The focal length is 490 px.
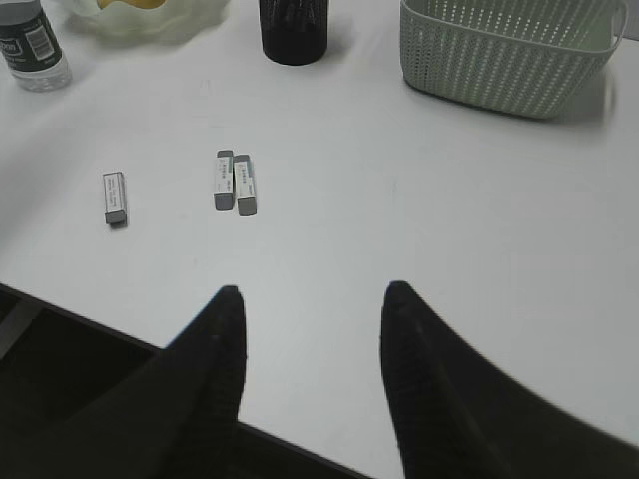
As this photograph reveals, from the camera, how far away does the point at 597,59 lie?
0.41 metres

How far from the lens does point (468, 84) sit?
47.1 cm

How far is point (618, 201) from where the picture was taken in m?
0.42

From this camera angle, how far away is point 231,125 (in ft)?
1.54

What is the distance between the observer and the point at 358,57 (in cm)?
54.0

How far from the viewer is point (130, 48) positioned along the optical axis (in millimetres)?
542

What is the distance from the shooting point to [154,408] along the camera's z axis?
69 mm

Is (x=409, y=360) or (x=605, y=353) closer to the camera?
(x=409, y=360)

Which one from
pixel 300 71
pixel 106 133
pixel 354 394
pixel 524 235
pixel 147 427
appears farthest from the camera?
pixel 300 71

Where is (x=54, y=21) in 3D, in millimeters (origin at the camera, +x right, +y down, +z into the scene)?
(-308, -231, 570)

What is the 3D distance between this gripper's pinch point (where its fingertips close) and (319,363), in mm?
220

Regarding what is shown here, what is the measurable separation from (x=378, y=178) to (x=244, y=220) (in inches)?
4.86

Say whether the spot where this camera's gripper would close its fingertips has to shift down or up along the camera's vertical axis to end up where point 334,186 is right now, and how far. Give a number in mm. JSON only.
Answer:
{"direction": "up", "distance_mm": 56}

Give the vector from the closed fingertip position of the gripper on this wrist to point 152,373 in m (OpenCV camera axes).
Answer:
(-0.026, -0.001, -0.042)

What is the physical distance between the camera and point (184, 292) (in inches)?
14.21

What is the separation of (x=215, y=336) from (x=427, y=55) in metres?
0.43

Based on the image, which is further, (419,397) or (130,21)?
(130,21)

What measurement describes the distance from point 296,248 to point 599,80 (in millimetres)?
380

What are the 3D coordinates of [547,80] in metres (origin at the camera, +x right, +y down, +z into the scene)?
(0.201, -0.125, 0.439)

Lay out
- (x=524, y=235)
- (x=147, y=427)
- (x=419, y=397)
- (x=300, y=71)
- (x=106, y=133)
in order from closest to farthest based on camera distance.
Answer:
(x=147, y=427), (x=419, y=397), (x=524, y=235), (x=106, y=133), (x=300, y=71)

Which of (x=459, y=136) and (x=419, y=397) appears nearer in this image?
(x=419, y=397)

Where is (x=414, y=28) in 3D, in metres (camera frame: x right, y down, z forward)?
(0.086, -0.177, 0.453)

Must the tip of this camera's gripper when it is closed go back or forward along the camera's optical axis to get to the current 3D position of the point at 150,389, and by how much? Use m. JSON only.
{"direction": "back", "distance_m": 0.047}

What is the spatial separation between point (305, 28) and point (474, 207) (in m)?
0.25

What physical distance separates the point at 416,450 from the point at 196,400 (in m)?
0.04

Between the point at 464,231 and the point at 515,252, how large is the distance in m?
0.04

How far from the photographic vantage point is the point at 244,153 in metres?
0.45
